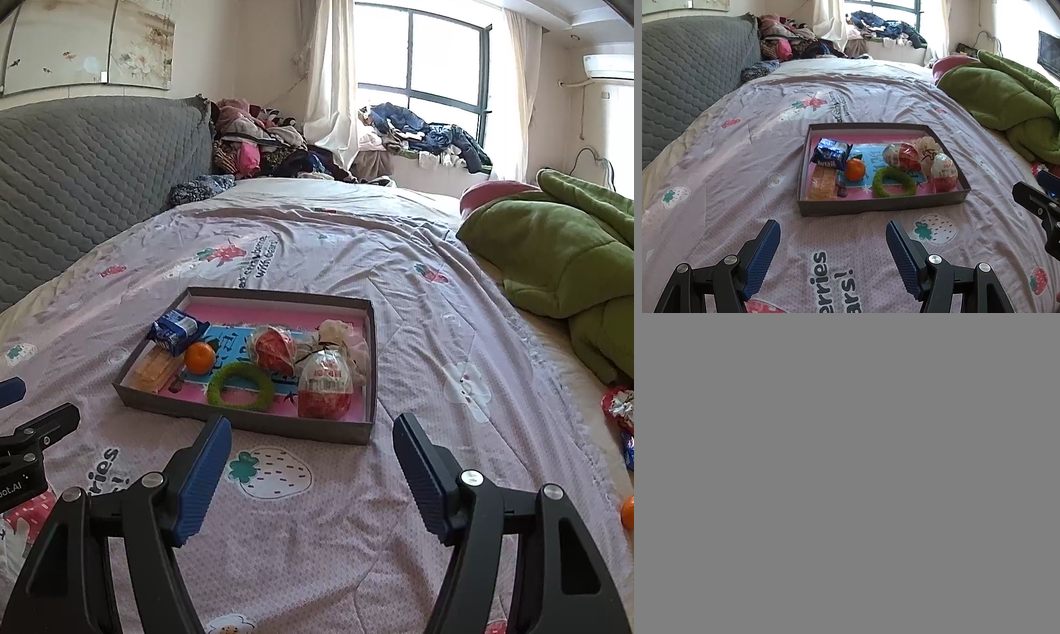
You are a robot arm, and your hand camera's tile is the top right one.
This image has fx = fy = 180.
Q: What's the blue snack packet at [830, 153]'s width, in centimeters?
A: roughly 5.7 cm
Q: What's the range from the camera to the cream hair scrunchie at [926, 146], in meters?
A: roughly 0.322 m
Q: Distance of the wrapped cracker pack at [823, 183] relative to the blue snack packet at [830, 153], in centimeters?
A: roughly 5.1 cm
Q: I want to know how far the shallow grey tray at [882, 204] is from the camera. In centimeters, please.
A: roughly 26.4 cm
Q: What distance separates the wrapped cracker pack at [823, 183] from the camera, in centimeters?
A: roughly 28.6 cm
